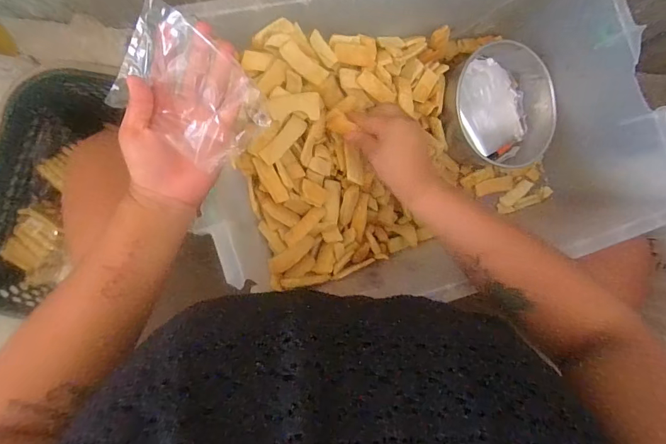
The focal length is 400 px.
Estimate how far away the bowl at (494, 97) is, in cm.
56.8
